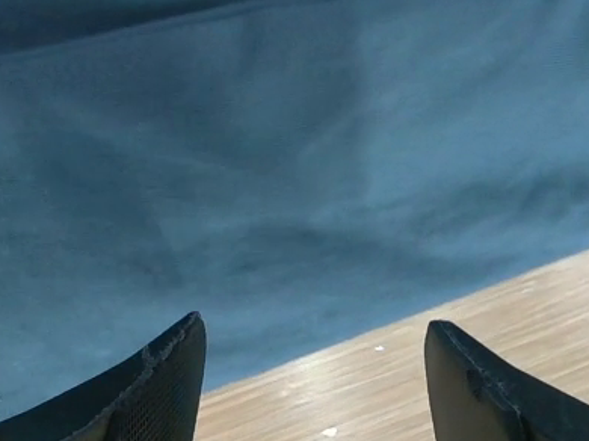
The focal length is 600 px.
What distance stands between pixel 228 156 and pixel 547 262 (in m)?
0.120

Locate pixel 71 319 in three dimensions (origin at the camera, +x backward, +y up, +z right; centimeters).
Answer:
(-16.7, -2.8, -6.2)

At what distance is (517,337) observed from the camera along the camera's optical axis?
0.806 ft

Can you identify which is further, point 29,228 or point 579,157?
point 579,157

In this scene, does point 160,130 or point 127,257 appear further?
point 127,257

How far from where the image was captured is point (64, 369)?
0.577 feet

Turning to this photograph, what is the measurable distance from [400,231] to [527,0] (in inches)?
3.00

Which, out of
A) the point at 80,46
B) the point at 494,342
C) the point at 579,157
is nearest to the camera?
the point at 80,46

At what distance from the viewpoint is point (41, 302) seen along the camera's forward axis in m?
0.160

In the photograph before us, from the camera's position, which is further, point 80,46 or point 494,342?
point 494,342

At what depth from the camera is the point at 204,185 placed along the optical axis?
0.497 feet

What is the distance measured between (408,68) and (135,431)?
97 millimetres

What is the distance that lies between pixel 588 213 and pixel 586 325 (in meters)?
0.094

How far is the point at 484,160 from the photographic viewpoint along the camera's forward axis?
171 millimetres

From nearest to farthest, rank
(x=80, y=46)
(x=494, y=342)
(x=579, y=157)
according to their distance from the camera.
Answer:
(x=80, y=46), (x=579, y=157), (x=494, y=342)

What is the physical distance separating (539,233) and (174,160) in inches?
4.72

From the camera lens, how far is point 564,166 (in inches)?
7.12

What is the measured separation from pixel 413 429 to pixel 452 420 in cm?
16.5

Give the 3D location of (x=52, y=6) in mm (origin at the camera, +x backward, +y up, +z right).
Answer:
(-120, 41, -47)

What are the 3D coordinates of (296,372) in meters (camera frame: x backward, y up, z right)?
(-0.215, -0.056, 0.001)

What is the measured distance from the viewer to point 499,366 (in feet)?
0.340

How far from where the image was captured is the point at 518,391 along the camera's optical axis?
0.090m

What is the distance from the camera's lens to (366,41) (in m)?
0.132
